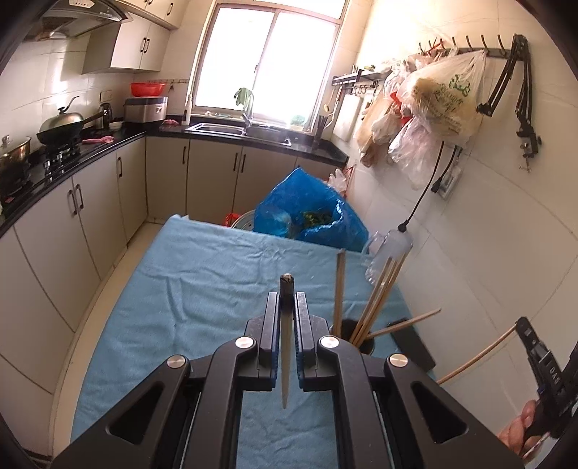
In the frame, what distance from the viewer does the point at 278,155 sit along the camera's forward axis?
4.583 ft

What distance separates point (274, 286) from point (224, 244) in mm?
178

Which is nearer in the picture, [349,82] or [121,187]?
[121,187]

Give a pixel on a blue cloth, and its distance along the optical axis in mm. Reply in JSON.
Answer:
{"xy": [188, 289], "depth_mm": 421}

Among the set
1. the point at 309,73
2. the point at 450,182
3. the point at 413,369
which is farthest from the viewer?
the point at 309,73

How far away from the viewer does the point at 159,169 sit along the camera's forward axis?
1364 mm

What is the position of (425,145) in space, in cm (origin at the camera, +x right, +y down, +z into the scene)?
(48.1, -33.2, 60.9)

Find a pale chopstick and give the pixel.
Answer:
[286,354]

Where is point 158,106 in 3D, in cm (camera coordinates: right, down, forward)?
(-87.3, -91.8, 111.4)

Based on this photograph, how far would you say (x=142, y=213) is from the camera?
1.478 metres

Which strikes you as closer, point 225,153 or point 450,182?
point 450,182

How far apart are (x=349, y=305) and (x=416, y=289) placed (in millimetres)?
331

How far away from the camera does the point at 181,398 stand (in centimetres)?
5.2

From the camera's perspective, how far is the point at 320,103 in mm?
1637

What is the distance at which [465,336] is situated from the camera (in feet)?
1.347

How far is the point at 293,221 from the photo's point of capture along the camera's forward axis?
2.978ft

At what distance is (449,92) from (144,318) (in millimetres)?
874

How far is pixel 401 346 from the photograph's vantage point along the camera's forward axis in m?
0.425

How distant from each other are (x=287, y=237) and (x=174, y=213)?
1.179m
